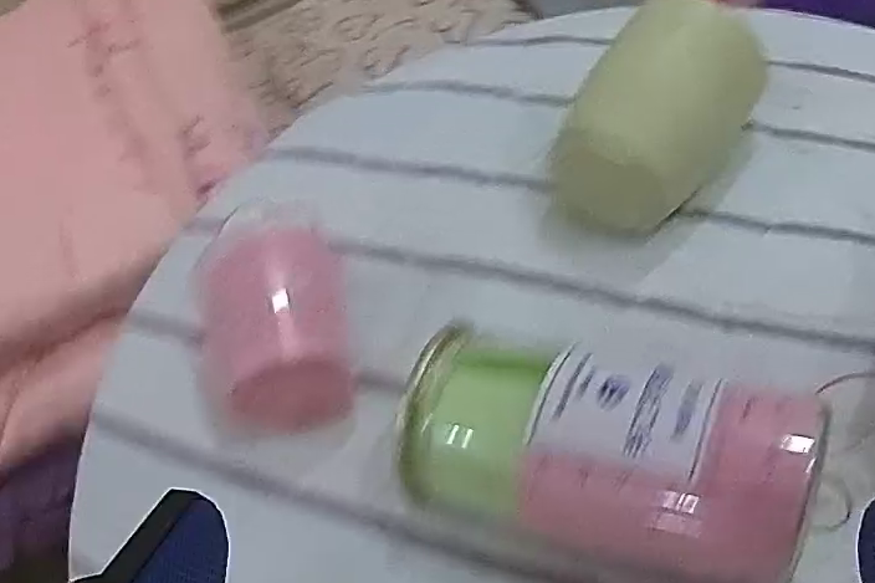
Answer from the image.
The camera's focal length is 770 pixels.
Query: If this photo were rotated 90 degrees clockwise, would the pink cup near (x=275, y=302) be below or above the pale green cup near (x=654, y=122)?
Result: Above
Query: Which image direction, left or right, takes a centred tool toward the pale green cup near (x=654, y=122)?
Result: Right
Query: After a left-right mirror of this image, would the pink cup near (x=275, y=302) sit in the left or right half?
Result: Right
